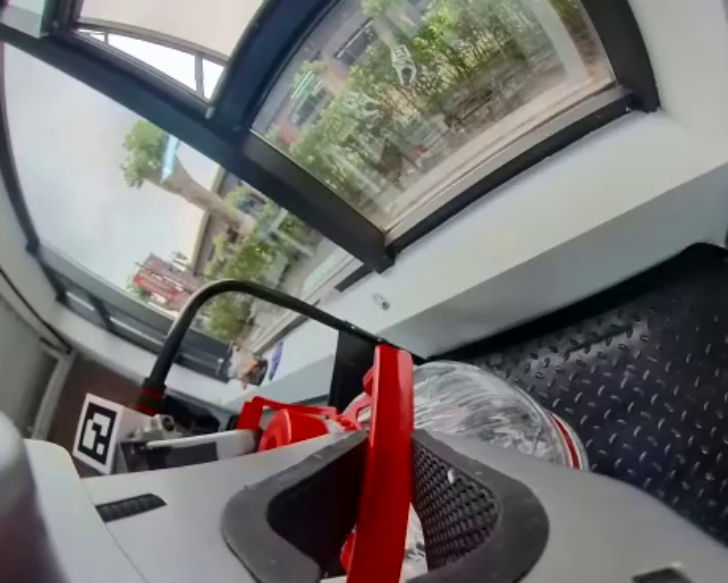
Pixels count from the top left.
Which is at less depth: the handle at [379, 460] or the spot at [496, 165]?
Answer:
handle at [379, 460]
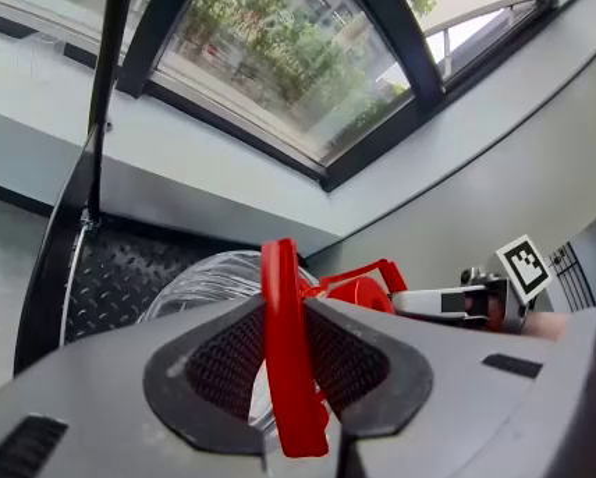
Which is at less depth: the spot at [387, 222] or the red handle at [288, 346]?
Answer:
red handle at [288, 346]
